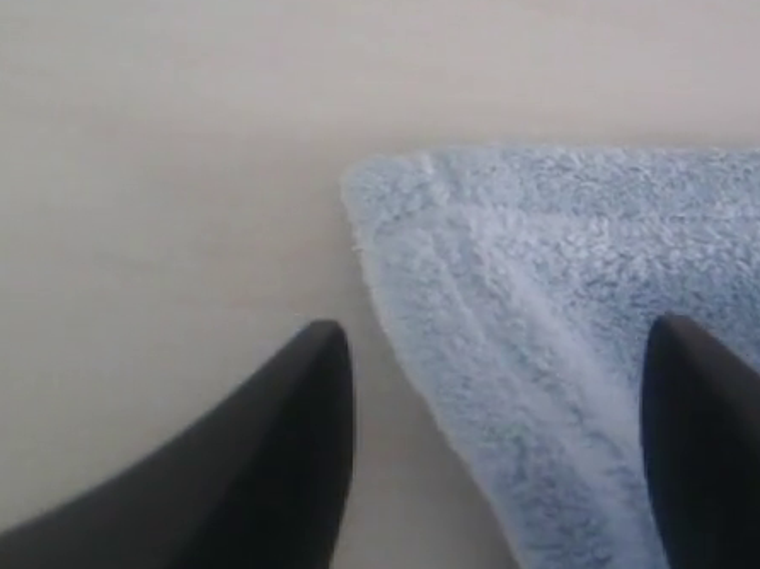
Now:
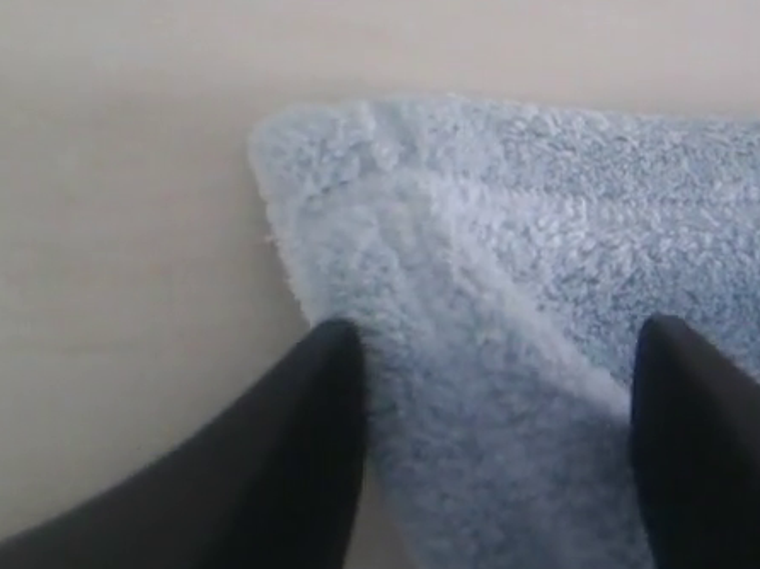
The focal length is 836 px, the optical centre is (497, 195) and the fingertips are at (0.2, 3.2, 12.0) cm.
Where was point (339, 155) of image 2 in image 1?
[406, 192]
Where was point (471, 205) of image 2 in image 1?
[509, 227]
